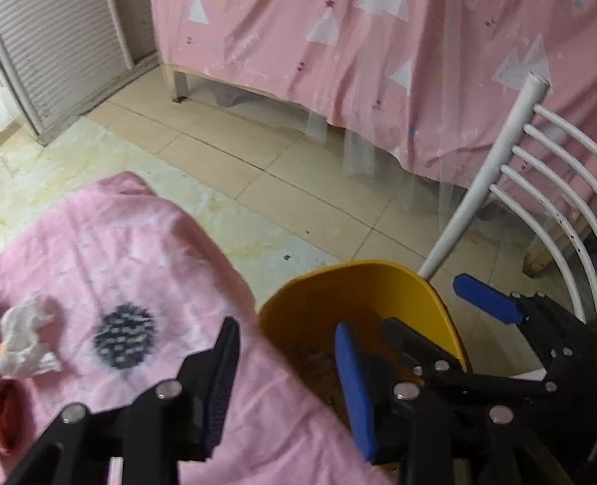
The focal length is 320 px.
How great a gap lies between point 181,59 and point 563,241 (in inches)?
70.69

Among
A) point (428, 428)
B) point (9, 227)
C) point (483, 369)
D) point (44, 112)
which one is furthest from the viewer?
point (44, 112)

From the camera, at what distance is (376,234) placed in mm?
1172

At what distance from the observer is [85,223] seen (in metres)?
0.24

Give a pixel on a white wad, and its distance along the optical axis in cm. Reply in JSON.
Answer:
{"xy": [27, 337], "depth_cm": 17.2}

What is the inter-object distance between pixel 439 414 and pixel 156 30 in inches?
68.64

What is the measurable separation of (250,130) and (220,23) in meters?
0.54

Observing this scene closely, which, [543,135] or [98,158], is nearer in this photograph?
[543,135]

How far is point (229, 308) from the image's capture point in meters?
0.22

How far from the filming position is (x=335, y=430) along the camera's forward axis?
7.05 inches

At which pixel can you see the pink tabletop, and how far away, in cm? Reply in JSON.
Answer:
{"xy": [135, 248], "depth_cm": 23.5}

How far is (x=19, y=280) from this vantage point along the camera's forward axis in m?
0.21

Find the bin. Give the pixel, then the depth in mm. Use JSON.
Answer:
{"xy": [393, 274], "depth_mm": 373}

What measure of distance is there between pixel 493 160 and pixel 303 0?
3.036ft

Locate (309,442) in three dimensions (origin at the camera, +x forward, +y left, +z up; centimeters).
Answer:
(17.1, -0.8, -12.1)

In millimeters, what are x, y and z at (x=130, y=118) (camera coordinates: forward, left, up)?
(1532, 920, 696)

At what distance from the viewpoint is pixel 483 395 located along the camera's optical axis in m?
0.11

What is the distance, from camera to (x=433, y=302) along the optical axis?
34.7 centimetres

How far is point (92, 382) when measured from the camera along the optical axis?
0.583ft

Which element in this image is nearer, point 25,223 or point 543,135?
point 543,135
